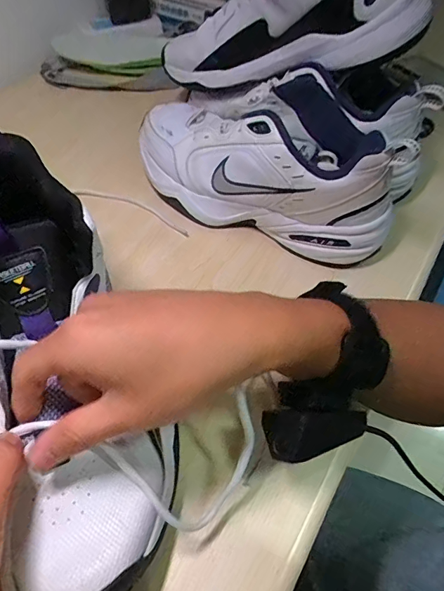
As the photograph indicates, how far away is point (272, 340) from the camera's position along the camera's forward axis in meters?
0.213

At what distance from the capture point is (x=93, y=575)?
211mm

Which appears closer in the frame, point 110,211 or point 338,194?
point 338,194

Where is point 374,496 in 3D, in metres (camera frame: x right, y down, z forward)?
(0.177, 0.235, 0.498)

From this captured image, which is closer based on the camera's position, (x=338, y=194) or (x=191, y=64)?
(x=338, y=194)

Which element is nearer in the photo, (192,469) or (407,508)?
(192,469)

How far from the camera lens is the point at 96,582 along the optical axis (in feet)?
0.687

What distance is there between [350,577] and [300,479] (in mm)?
255

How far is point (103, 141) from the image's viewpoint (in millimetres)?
516

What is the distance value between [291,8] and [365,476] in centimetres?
50.6

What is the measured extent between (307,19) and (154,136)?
0.178 m

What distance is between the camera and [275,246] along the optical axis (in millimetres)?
424

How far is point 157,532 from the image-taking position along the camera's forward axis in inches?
9.24

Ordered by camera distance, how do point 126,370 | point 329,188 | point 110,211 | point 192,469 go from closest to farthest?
point 126,370
point 192,469
point 329,188
point 110,211

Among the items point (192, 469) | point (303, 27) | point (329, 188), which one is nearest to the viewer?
point (192, 469)

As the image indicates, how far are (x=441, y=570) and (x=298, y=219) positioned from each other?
379 mm

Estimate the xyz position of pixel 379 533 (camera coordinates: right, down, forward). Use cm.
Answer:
(17.3, 26.2, 46.9)

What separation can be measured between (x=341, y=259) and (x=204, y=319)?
0.224m

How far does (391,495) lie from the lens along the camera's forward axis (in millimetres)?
498

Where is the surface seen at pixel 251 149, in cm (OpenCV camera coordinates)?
(2.5, -12.4, 36.5)

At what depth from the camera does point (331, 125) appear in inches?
15.59

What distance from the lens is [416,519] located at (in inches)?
18.56

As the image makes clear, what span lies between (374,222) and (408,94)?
0.123 m
